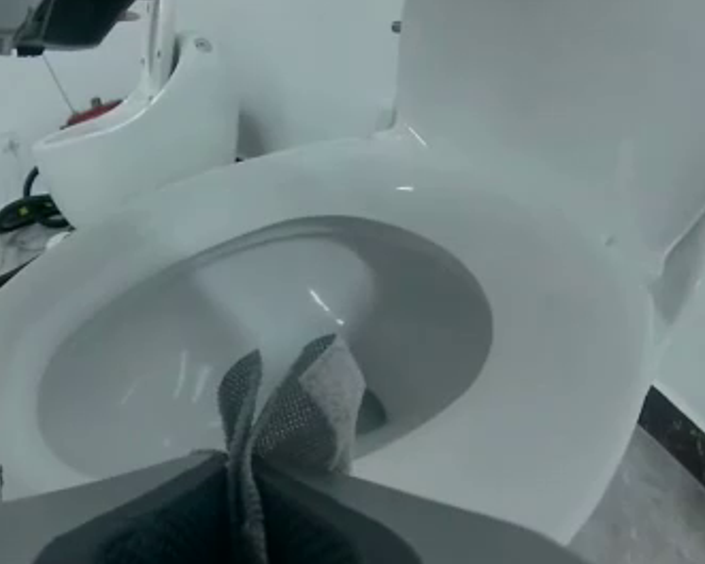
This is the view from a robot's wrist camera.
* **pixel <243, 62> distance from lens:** 44 inches
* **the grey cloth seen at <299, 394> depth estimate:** 4 inches
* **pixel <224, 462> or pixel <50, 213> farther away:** pixel <50, 213>
